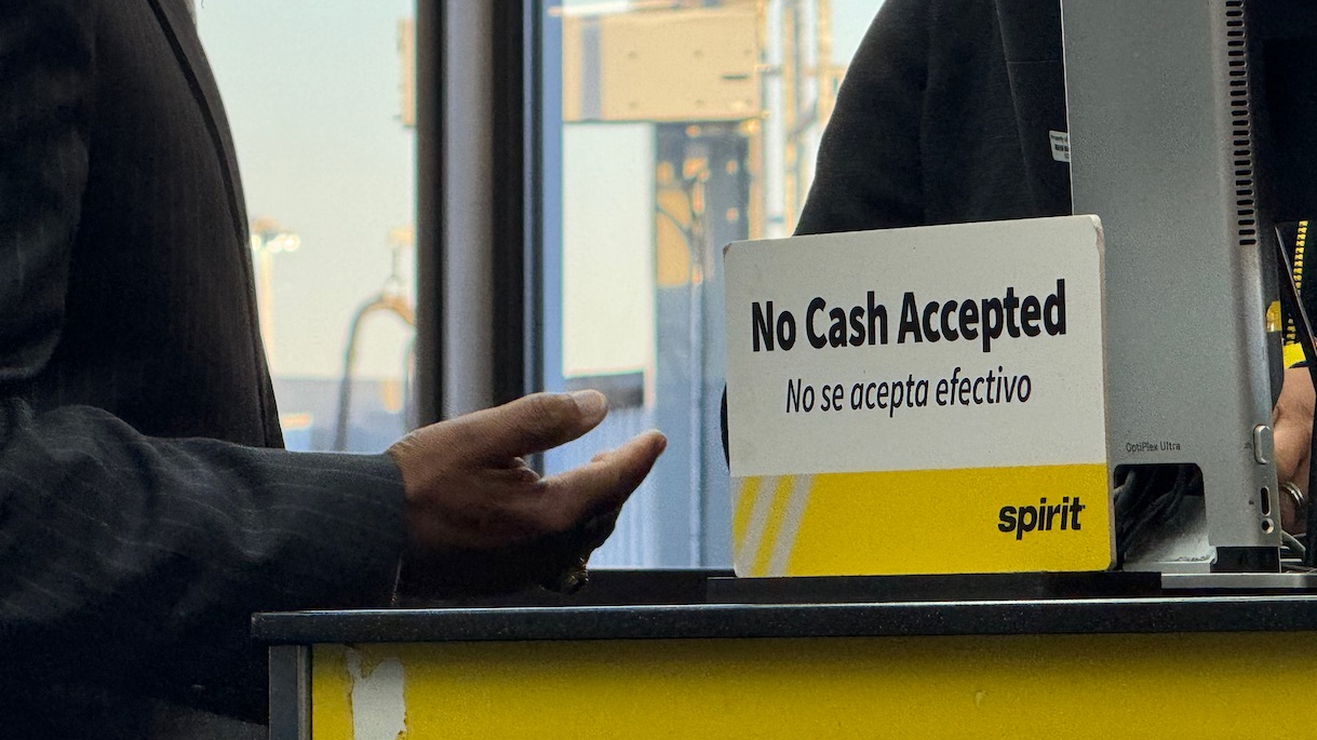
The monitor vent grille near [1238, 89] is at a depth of 1.95 meters.
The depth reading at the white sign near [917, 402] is 1.80 meters.
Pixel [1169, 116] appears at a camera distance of 1.95 meters.
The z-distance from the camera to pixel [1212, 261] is 1.93 meters.
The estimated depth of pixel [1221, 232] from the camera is 1.93 meters.
